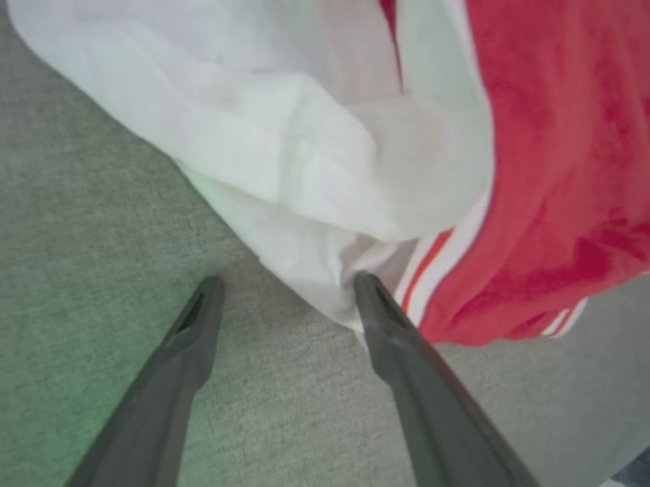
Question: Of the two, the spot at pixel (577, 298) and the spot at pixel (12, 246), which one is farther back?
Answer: The spot at pixel (577, 298)

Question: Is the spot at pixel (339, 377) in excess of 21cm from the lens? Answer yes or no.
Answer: No

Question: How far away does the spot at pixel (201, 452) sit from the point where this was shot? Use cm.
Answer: 11.0cm

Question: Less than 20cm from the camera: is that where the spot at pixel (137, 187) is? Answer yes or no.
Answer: Yes

